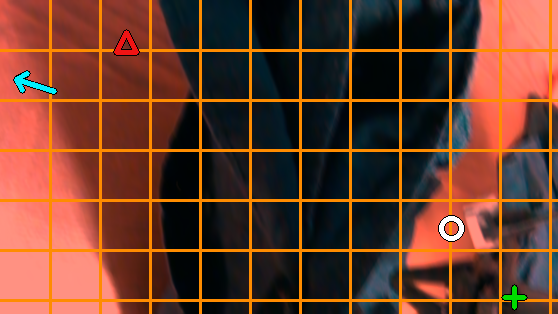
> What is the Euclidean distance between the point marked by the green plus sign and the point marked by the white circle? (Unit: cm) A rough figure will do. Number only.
23
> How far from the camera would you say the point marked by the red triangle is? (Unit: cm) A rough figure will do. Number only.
26
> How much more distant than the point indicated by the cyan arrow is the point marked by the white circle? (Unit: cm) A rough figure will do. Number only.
28
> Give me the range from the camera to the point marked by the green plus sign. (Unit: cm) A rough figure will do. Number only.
29
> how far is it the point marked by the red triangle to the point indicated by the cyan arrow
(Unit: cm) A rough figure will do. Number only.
7
